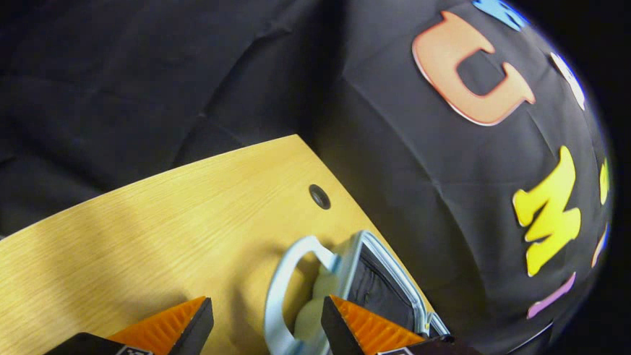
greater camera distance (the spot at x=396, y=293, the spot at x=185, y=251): the spot at x=396, y=293
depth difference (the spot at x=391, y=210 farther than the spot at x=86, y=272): 0.42 m
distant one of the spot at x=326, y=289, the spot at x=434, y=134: the spot at x=434, y=134
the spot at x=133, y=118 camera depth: 0.39 m
